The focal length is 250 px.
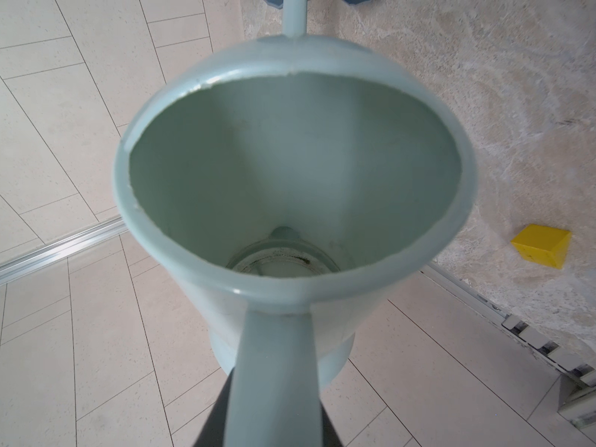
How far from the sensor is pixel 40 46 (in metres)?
0.385

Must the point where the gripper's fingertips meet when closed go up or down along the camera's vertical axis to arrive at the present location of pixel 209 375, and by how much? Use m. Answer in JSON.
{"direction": "down", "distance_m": 0.157}

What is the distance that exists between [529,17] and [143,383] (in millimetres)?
575

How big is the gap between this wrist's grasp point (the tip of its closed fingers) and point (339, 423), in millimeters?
293

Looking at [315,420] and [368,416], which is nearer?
[315,420]

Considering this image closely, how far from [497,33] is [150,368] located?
0.557 meters

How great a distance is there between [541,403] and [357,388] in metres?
0.217

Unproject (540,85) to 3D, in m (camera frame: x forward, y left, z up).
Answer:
(0.241, -0.203, 0.109)

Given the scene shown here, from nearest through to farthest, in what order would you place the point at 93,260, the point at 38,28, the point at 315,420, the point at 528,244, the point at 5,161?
the point at 315,420, the point at 528,244, the point at 38,28, the point at 5,161, the point at 93,260

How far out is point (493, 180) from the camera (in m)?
0.293

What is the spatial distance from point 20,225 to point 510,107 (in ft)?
2.662

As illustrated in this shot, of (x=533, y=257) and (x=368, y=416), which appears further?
(x=368, y=416)

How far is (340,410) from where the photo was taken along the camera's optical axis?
322 mm

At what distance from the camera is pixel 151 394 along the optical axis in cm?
33.1

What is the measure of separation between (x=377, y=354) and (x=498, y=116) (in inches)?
12.00

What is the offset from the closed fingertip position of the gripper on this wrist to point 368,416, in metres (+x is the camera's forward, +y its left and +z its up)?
(0.226, -0.098, -0.175)

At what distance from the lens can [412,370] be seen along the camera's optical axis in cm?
35.6

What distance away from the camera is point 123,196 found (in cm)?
5.4

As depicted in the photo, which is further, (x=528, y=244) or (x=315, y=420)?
(x=528, y=244)

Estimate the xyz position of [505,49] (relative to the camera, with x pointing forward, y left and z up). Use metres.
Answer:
(0.249, -0.181, 0.143)

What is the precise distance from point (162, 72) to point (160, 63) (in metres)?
0.015

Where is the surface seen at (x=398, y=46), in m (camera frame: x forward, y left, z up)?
(0.315, -0.115, 0.193)

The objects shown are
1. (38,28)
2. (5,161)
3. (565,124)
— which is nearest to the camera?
(565,124)

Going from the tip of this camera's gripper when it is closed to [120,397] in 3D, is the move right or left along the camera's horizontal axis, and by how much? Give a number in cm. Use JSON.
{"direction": "left", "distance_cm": 24.9}

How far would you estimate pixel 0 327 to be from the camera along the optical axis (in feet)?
1.315

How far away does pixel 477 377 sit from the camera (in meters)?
0.351

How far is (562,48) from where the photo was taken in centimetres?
22.5
